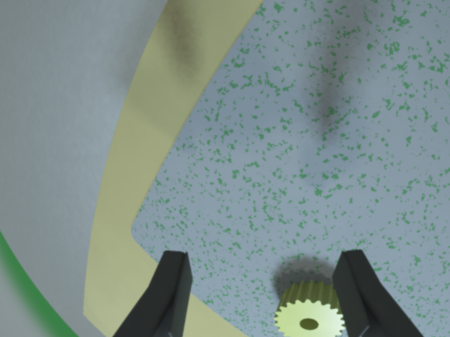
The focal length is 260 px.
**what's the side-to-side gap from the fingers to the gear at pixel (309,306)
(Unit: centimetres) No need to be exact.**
Right by 4 centimetres.

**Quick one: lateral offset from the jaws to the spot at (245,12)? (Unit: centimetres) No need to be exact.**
Left by 1 centimetre.

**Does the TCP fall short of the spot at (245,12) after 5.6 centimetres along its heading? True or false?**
True.

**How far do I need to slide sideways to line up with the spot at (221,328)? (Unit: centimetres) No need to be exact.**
Left by 3 centimetres.

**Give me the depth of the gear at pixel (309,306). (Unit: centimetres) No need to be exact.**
15 centimetres.

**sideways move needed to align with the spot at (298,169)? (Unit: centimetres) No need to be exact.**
Right by 2 centimetres.

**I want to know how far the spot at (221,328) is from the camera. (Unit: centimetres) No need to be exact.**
22 centimetres.

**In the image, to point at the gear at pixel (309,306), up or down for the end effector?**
Down.

